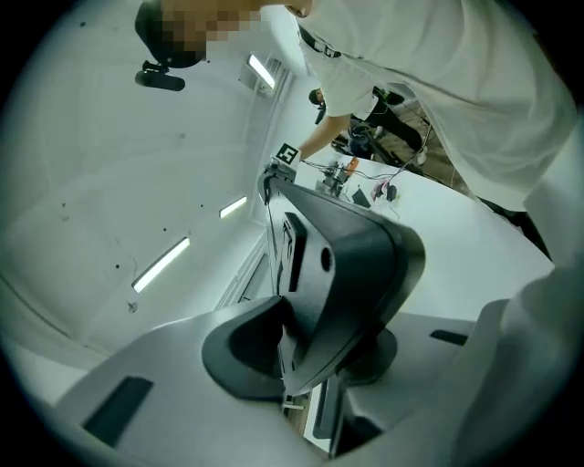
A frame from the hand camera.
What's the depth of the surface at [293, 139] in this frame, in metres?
Its depth is about 3.682 metres.
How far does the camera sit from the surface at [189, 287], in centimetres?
Close to 273.6 centimetres.
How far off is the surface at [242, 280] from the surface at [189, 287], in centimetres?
It's about 135.5 centimetres.
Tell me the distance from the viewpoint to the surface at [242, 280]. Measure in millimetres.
It's roughly 3473 millimetres from the lens.
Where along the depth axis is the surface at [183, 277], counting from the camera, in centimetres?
Approximately 284.2 centimetres.
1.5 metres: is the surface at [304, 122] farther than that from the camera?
yep
